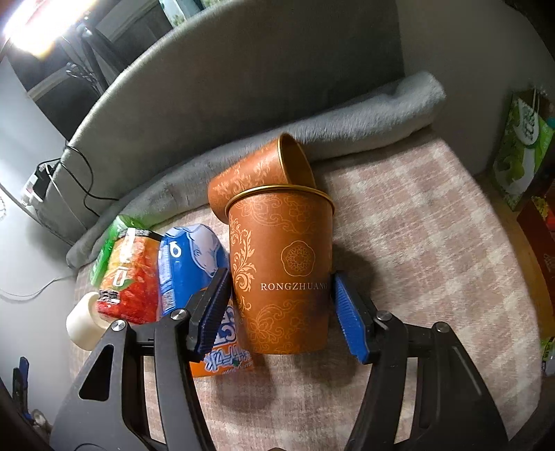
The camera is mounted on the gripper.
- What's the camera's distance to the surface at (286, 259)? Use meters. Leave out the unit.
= 0.095
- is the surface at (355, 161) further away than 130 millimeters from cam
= yes
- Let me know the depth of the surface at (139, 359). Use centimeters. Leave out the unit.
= 5.9
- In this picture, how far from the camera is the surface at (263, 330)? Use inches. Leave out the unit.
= 3.5
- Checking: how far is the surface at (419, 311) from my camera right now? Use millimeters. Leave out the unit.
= 115
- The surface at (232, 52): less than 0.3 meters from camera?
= yes
